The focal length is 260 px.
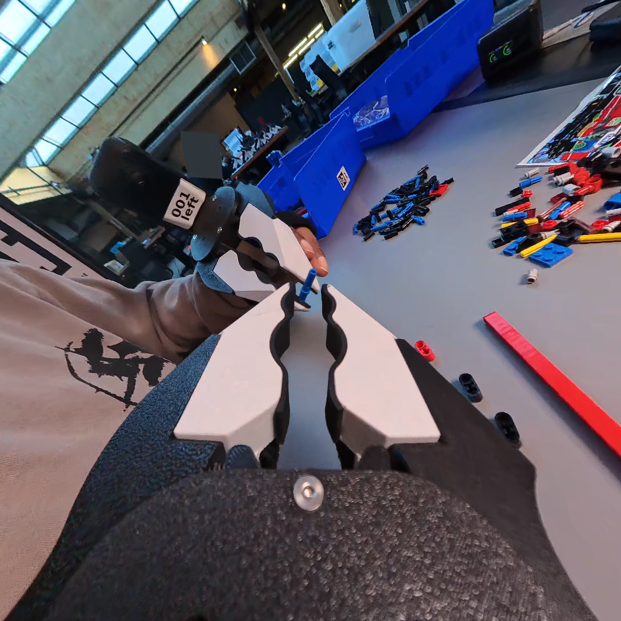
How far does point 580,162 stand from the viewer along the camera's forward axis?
0.211 metres

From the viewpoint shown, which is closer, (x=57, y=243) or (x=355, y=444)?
(x=355, y=444)

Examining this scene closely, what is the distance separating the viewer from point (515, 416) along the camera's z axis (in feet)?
0.446

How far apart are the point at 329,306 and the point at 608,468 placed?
0.433 ft

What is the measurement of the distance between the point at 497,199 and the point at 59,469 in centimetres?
42.5

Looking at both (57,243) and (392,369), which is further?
(57,243)

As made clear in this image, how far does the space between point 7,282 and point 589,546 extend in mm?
465

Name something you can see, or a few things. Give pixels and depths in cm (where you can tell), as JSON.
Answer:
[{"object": "red bush", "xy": [424, 349]}, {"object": "red strip", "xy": [554, 379], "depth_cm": 13.0}, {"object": "blue pin", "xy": [308, 282], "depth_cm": 15.6}]

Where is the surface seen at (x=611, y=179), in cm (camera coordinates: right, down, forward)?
(21.5, -9.3, 18.6)

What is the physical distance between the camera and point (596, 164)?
7.82 inches

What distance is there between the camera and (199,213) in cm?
25.0

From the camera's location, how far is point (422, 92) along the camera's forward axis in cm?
48.9

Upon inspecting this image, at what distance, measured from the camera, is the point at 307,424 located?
0.696ft

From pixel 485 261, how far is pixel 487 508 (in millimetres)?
207

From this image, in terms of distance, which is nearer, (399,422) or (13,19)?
(399,422)

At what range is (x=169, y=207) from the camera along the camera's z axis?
223 mm

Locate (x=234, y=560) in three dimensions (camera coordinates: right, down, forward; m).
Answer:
(-0.012, 0.040, 0.041)

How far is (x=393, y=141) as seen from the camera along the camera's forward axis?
21.37 inches
